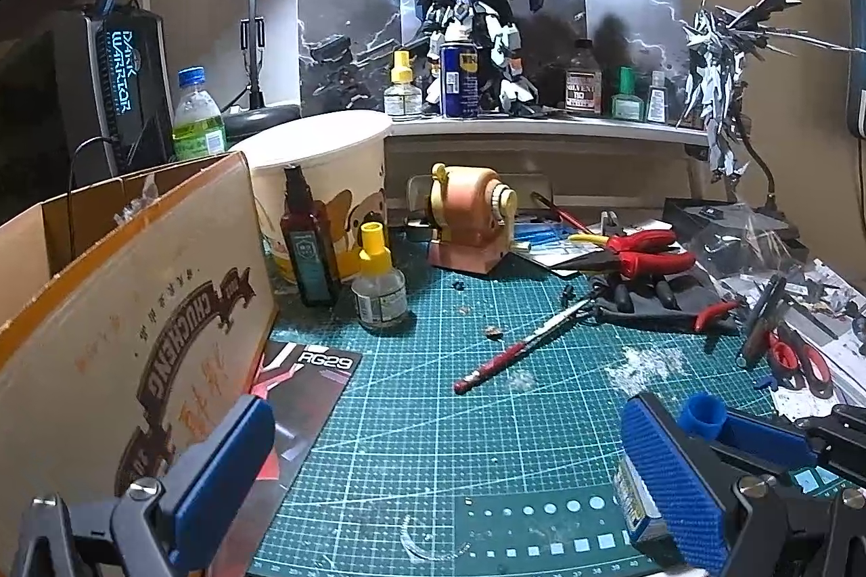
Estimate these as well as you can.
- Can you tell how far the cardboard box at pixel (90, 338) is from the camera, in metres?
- Looks like 0.112 metres.
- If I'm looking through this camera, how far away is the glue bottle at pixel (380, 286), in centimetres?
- It's roughly 33.7 centimetres from the lens.
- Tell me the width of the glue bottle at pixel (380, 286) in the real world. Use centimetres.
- Maybe 4.1 centimetres.
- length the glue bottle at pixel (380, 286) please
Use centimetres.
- My estimate is 9.2 centimetres.
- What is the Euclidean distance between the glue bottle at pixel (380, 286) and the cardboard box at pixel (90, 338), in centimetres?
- I'd say 23.9 centimetres.
